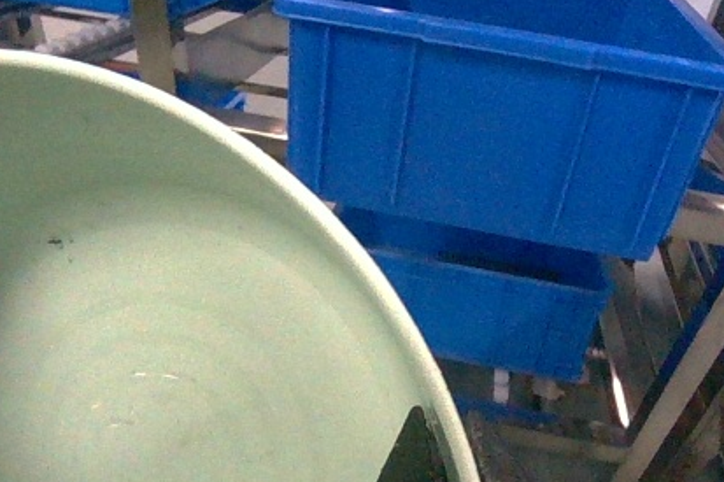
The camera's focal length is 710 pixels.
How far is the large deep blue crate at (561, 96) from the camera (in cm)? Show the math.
True size ≈ 32.8 cm
Edge pixels: (292, 45), (712, 125)
Size in pixels = √((712 − 292)² + (125 − 45)²) = 428 px
Distance from the camera = focal length × true size / size in pixels = 710 × 32.8 / 428 = 54.4 cm
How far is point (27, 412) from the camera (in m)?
0.122
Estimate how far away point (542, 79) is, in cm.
52.7
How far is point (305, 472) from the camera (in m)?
0.113
